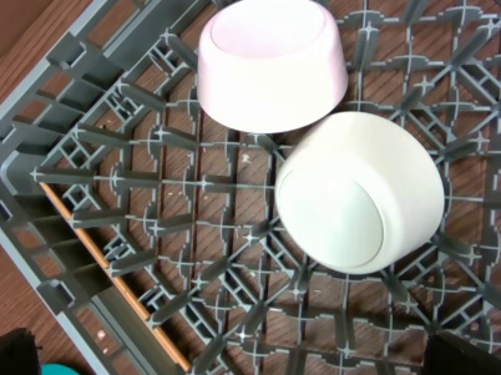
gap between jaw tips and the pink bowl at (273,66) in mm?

212 millimetres

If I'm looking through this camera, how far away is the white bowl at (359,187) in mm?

248 millimetres

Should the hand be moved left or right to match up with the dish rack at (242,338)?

Right

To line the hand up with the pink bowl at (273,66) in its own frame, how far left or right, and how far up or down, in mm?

Right by 27 millimetres, then up by 43 millimetres

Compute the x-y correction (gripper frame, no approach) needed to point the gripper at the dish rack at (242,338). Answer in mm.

Right by 11 millimetres, then down by 205 millimetres

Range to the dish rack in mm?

385 millimetres

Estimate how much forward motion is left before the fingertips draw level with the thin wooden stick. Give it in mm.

224 millimetres

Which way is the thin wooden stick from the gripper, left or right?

Left

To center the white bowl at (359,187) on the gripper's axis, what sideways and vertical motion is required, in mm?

Right by 79 millimetres, then down by 23 millimetres

